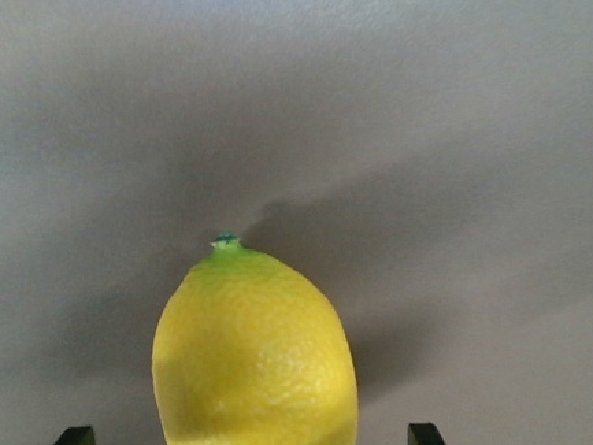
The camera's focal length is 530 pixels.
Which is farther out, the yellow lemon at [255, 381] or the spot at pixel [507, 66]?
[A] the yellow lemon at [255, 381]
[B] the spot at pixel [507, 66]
[B] the spot at pixel [507, 66]

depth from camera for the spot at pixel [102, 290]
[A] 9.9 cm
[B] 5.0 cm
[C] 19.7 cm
[C] 19.7 cm

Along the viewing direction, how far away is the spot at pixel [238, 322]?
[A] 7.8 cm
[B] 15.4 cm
[B] 15.4 cm

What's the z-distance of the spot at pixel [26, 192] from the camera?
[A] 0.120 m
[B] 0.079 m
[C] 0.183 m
[C] 0.183 m

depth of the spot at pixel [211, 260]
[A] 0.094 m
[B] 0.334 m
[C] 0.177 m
[C] 0.177 m

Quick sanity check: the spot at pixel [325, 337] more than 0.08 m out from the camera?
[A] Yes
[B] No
[A] Yes

